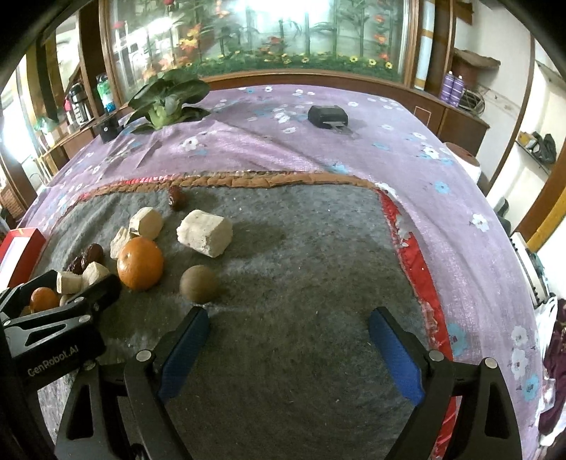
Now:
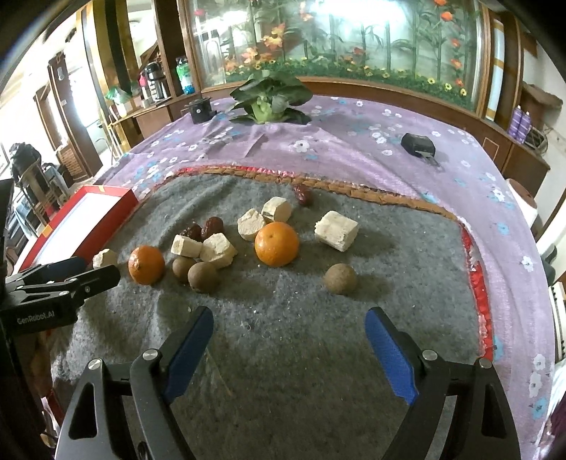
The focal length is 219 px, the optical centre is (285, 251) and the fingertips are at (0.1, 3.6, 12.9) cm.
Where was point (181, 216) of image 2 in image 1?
[72, 248]
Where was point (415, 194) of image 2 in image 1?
[317, 167]
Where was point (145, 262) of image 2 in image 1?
[39, 305]
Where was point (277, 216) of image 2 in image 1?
[142, 230]
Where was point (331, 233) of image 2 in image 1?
[193, 237]
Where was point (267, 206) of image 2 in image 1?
[133, 220]
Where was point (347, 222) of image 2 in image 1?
[210, 221]
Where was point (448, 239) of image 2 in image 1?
[363, 213]
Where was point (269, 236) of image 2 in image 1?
[125, 257]
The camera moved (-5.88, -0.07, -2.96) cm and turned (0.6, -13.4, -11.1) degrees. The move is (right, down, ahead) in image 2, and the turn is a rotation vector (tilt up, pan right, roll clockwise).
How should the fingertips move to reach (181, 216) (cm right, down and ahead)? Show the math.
Match in image 1: (72, 248)
Lens distortion: too large to triangulate
Estimated depth ≈ 21.3 cm
Right of the camera ≈ -11.1 cm
Down from the camera ≈ -3.8 cm
Offset = (right, down, depth) − fingertips = (-11.1, -3.8, 21.3) − (0.1, 3.6, 12.9) = (-11.2, -7.4, 8.4) cm
Between the fingers? no
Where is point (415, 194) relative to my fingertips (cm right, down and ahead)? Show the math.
Match in image 1: (317, 167)
Lens distortion: too large to triangulate
Estimated depth ≈ 21.0 cm
Right of the camera ≈ 14.7 cm
Down from the camera ≈ -6.5 cm
Offset = (right, down, depth) − fingertips = (14.7, -6.5, 21.0) − (0.1, 3.6, 12.9) = (14.6, -10.1, 8.1) cm
Between the fingers? no
